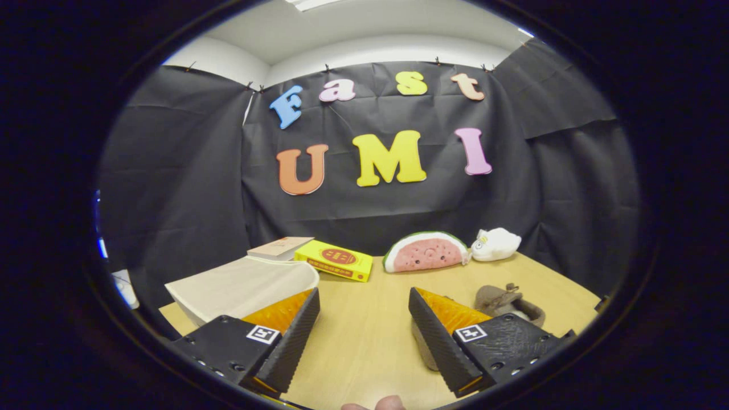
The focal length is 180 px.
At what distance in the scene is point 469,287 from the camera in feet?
1.339

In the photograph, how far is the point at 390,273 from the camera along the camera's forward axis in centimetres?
60.3

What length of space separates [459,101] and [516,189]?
2.229 ft

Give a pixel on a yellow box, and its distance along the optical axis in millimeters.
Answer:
[336,260], 574 millimeters

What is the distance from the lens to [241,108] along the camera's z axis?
0.878 meters

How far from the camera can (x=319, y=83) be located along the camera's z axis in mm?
933

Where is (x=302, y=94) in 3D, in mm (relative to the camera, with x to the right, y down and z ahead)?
(-462, -882, 954)

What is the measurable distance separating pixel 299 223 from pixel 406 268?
0.666 meters

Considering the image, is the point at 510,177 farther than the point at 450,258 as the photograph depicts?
Yes

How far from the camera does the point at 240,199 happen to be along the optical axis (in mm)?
965

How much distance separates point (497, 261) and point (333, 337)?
2.014 feet

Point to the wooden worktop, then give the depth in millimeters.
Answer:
[364, 319], 320 millimeters

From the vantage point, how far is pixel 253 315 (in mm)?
78

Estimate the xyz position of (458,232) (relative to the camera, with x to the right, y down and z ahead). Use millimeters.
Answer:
(465, 147, 876)

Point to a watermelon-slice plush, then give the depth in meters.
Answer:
(426, 250), 0.579 meters

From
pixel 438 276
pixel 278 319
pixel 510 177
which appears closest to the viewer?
pixel 278 319

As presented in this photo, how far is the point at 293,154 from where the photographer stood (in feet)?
3.236

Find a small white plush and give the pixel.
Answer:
(494,244)

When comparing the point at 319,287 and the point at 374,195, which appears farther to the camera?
the point at 374,195

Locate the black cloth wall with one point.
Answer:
(182,188)

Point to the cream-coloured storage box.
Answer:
(239,287)

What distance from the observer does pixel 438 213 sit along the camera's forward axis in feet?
2.890

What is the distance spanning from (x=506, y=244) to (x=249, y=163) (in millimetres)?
1438
